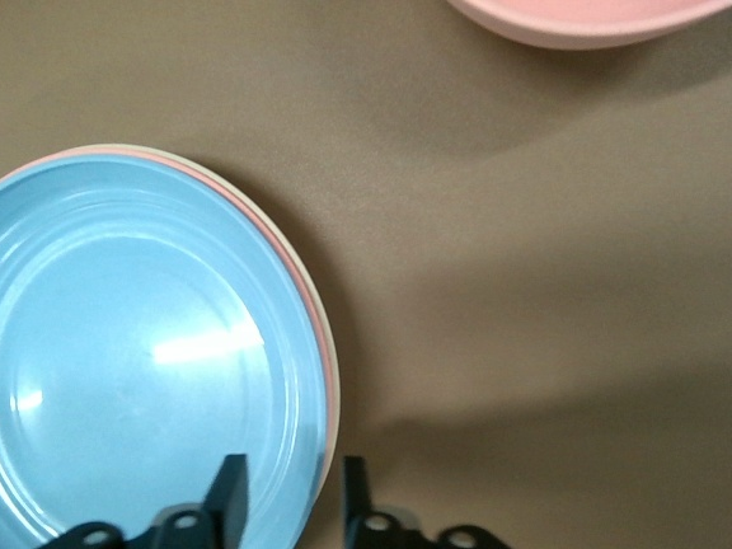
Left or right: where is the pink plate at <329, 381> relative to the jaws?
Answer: Right
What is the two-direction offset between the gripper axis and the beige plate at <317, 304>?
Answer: 0.7 centimetres right; 5.8 centimetres up
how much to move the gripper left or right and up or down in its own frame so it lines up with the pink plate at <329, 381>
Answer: 1.2 centimetres right; 2.8 centimetres up
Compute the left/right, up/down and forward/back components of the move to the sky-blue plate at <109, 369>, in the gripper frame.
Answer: 9.2 centimetres left; 2.2 centimetres up; 7.2 centimetres forward
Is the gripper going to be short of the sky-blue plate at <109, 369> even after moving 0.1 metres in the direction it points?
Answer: No
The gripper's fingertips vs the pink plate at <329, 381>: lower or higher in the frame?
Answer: Lower
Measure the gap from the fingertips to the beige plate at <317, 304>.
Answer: Approx. 6.5 centimetres
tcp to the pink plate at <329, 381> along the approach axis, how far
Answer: Approx. 2.8 centimetres
